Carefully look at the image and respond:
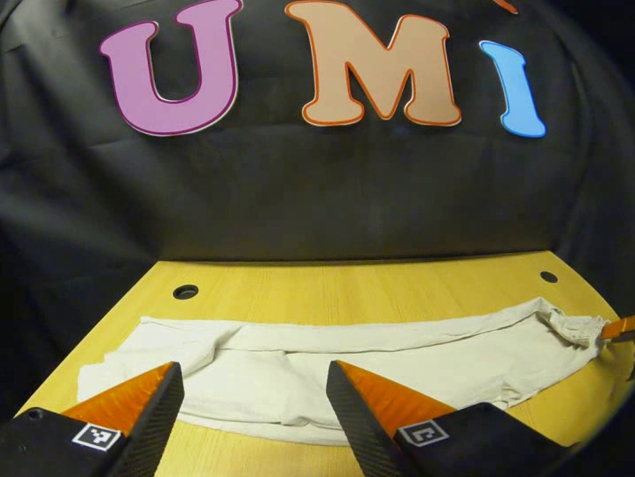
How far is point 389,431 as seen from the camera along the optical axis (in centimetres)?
7.3

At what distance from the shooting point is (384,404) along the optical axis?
0.092 meters

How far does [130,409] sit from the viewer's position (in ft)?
0.227

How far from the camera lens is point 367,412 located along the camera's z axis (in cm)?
8.7

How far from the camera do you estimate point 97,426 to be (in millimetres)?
48

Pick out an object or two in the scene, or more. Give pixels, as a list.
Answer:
- wooden table [308, 285]

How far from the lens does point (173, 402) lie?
9.8 cm

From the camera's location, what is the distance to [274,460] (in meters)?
0.160
